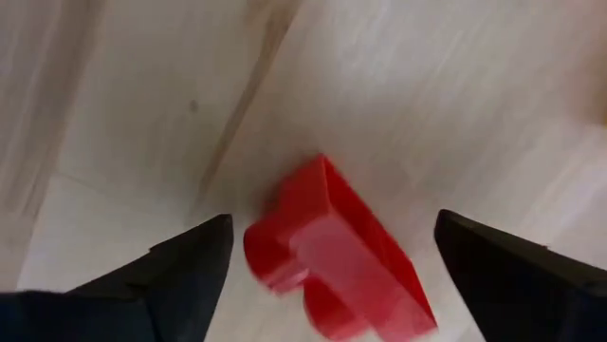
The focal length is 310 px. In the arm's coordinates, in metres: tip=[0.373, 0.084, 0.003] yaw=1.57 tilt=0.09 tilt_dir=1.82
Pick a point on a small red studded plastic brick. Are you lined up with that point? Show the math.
Small red studded plastic brick: at (331, 256)
Where the gripper would land: (333, 224)
Gap right in the image ≈ -0.006 m
Gap up in the image ≈ 0.005 m, ignoring height (the point only appears below the landing spot because of the viewpoint)
Image right, in the arm's axes = (cos(yaw), sin(yaw)) = (cos(1.57), sin(1.57)) = (0.001, 1.000)
Image up, in the arm's axes = (-sin(yaw), cos(yaw)) = (-1.000, 0.001)
Move = gap right × image right + gap up × image up = -0.006 × (0.001, 1.000) + 0.005 × (-1.000, 0.001) = (-0.005, -0.006) m
Target = tip + move = (0.373, 0.084) + (-0.005, -0.006) = (0.368, 0.078) m
Length of the move = √((-0.005)² + (-0.006)²) = 0.008 m
Lined up (within 0.02 m)? 0.008 < 0.02, so yes
